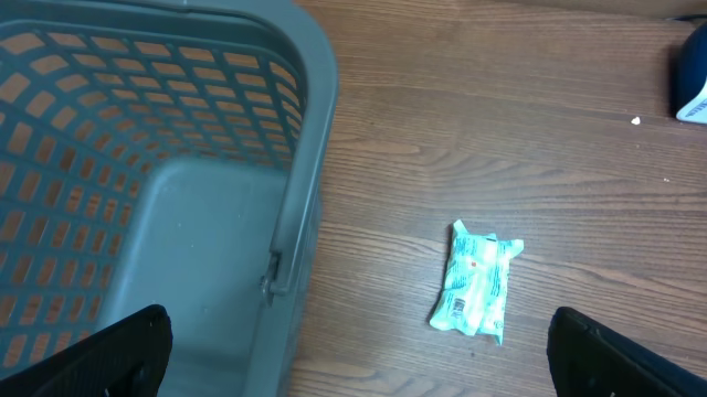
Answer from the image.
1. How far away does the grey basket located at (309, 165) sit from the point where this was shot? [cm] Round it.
About 19 centimeters.
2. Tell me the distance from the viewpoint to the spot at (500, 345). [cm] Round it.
About 41 centimeters.
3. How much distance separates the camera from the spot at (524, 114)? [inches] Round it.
About 19 inches.
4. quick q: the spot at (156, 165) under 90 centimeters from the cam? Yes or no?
Yes.
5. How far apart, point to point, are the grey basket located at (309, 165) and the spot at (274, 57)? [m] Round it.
About 0.10 meters.
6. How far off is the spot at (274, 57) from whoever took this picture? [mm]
About 235 millimeters.
